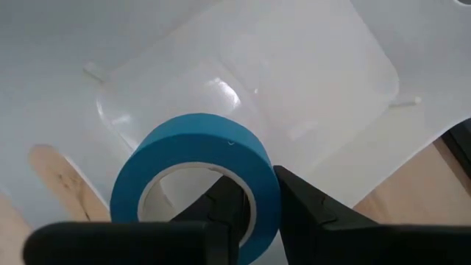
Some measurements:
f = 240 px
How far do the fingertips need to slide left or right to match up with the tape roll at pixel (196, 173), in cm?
Left: 3.5 cm
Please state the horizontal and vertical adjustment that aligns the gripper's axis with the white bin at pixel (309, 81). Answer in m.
Right: 0.038 m / up: 0.032 m
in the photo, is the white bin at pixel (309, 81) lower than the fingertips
No
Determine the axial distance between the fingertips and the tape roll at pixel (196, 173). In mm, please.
34 mm
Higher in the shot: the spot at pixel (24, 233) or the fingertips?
The fingertips
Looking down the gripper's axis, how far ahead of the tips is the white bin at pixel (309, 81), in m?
0.063 m
